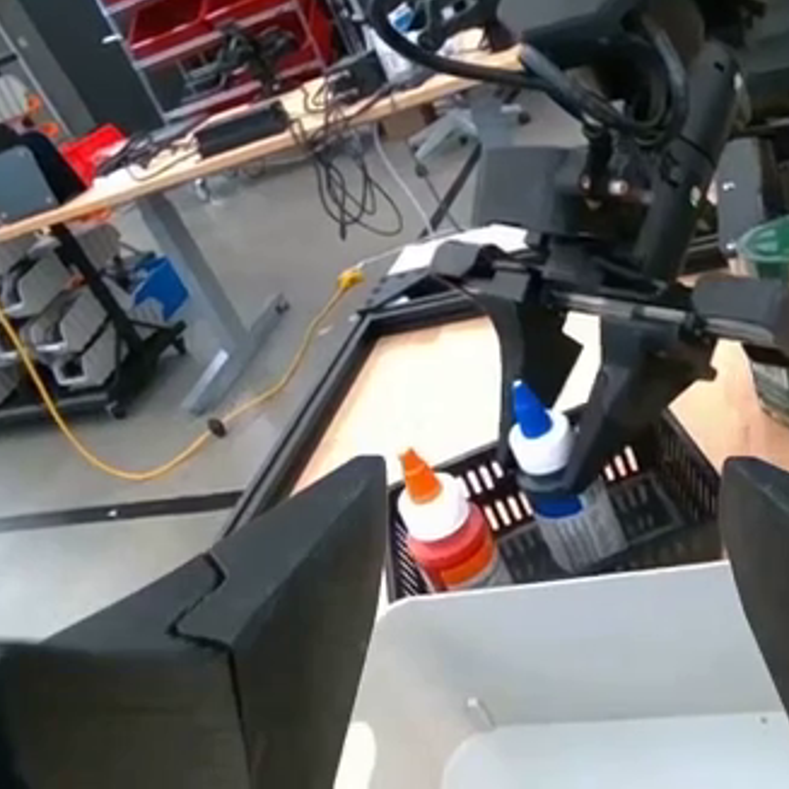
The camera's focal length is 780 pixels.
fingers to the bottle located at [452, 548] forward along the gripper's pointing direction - 18 centimeters
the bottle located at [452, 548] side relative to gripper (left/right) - left
